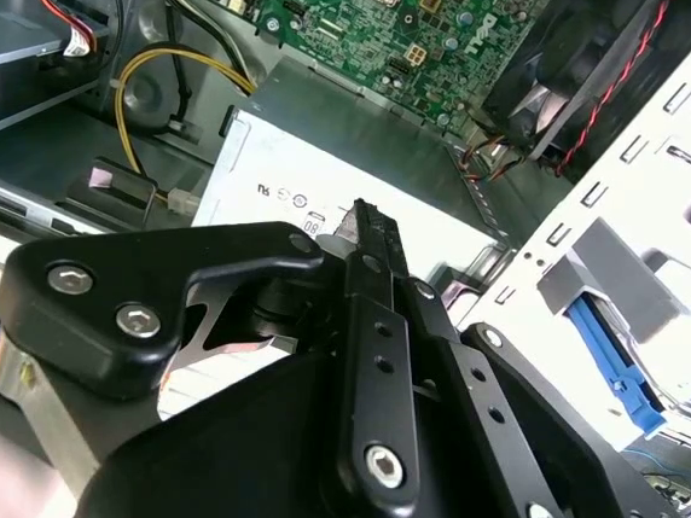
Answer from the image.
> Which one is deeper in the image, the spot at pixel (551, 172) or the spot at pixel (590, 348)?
spot at pixel (590, 348)
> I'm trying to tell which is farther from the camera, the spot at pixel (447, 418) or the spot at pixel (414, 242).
spot at pixel (414, 242)
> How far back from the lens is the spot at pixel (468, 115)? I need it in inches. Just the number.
13.2
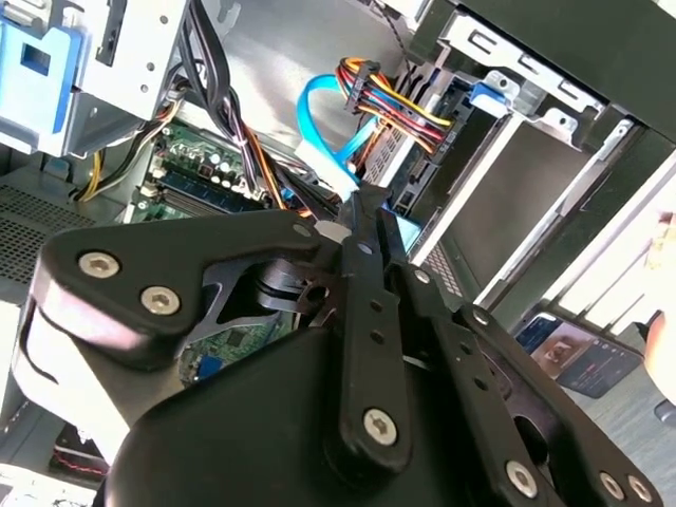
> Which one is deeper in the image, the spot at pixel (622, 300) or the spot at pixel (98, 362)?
spot at pixel (622, 300)
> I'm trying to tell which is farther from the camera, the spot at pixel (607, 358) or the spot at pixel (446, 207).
spot at pixel (607, 358)
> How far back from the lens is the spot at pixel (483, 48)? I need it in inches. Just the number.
6.7
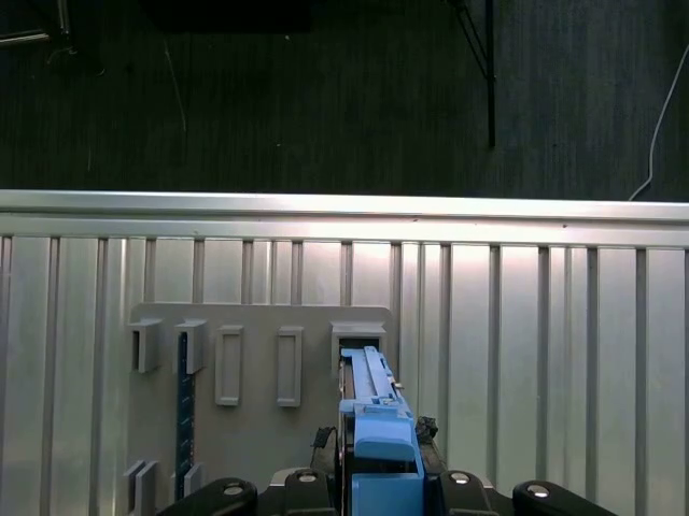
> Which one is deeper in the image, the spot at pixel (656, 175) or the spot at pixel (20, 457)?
spot at pixel (656, 175)
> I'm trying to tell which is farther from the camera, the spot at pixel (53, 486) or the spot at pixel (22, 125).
spot at pixel (22, 125)
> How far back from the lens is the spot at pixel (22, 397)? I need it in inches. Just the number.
13.2
